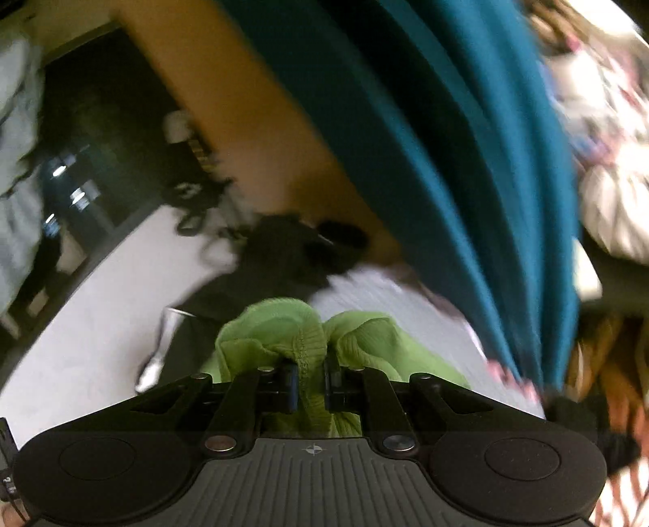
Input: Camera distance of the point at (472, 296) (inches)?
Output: Relative to the camera, the point at (472, 296) sits at a depth of 10.1 inches.
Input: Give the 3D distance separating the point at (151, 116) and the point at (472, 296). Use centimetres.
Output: The distance from the point at (151, 116) to the point at (472, 296) is 174.0 centimetres.
